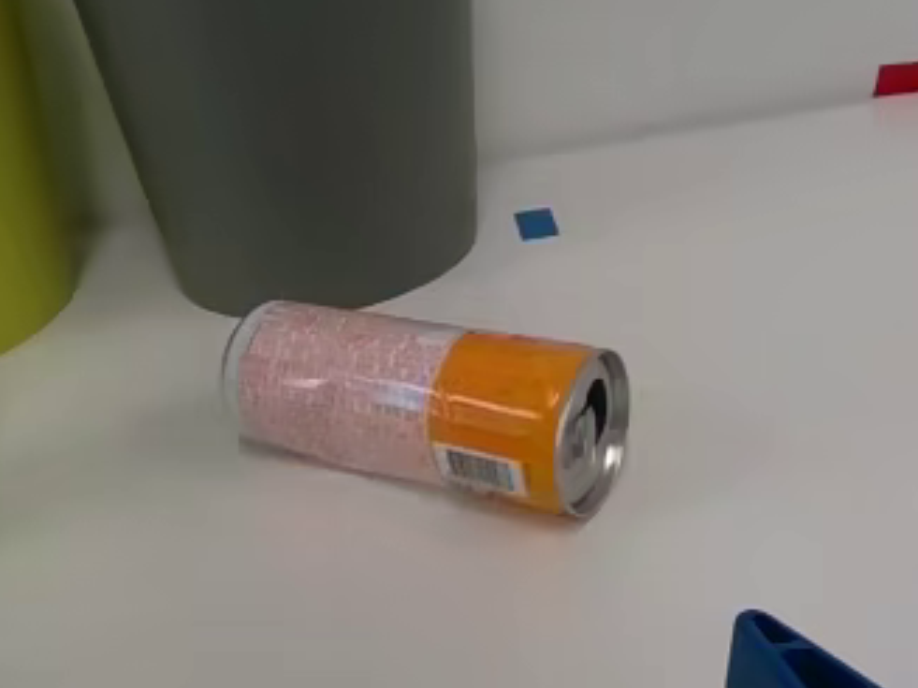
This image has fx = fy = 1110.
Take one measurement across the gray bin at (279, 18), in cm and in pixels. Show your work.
Real size: about 16.6 cm
Edges: (103, 73), (470, 6)
Apparent size = sqrt((470 - 103)^2 + (73 - 6)^2) = 373 px
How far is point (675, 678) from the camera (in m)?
0.283
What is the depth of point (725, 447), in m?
0.367
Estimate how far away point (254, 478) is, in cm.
39.9
